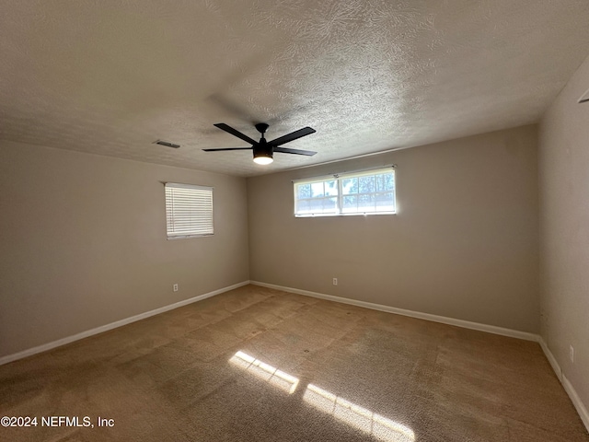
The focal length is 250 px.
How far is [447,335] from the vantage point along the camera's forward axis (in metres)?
3.02

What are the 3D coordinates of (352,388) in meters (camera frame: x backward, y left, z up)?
(-2.17, -0.52, -1.47)

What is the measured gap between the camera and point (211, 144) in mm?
3123

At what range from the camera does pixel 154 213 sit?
406 cm

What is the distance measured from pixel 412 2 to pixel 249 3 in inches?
29.6

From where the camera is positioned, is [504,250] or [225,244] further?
[225,244]

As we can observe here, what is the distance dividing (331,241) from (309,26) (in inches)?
138

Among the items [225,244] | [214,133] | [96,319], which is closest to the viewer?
[214,133]

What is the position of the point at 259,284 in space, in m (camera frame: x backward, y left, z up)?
(-5.51, 0.80, -1.44)

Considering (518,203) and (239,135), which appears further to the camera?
(518,203)

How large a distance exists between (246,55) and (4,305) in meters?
3.75

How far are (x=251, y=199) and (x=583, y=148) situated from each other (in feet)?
15.9

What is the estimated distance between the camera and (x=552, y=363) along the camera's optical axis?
2361mm

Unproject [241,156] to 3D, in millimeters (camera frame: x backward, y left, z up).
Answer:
(-3688, 795, 975)

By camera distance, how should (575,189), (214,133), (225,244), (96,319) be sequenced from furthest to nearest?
1. (225,244)
2. (96,319)
3. (214,133)
4. (575,189)

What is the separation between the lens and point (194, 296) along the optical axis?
4602mm

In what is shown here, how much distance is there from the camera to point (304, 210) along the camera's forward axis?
15.8ft

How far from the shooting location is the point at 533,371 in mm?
2297

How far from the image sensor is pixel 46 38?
1.26m

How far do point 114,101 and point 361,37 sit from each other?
75.7 inches

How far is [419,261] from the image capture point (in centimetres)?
357

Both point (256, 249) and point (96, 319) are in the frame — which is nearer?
point (96, 319)

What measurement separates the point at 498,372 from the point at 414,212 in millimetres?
2013
